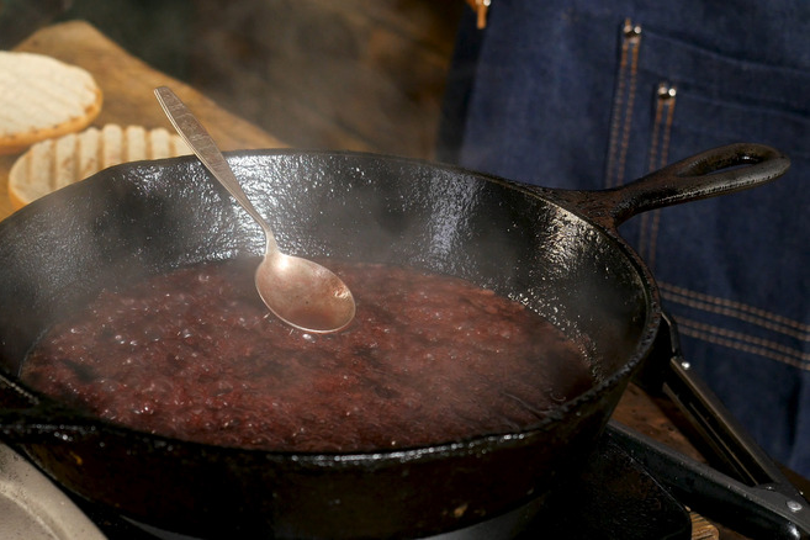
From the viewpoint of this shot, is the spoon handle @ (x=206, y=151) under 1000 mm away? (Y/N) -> Y
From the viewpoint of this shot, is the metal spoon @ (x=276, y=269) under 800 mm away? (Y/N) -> Y
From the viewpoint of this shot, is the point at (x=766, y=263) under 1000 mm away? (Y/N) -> Y
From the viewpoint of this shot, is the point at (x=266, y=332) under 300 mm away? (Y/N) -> N
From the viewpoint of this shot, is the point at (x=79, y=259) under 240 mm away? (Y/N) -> N
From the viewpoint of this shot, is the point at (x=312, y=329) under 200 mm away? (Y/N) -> N
